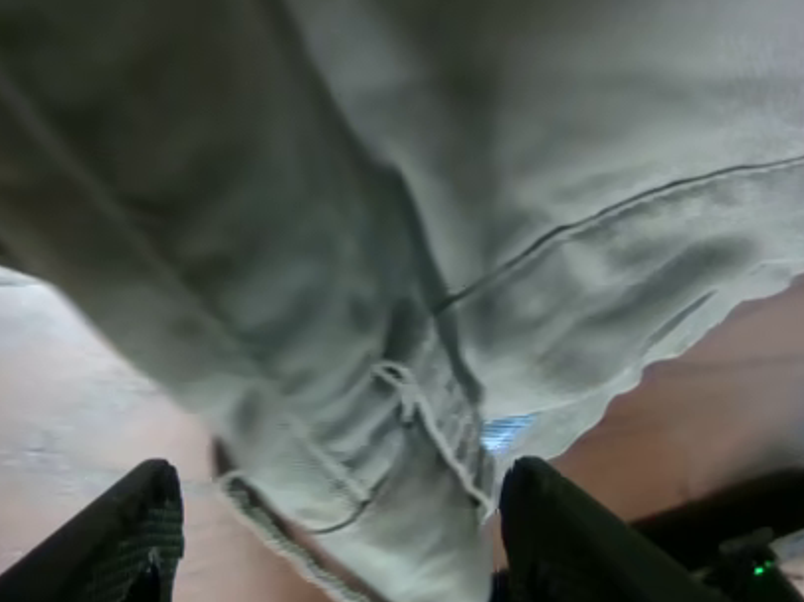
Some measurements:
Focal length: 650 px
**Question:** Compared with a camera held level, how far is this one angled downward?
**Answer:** Around 38 degrees

